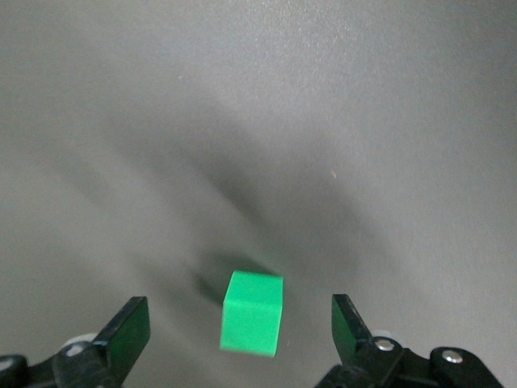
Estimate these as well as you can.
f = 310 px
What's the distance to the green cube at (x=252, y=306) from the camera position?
18.6 cm
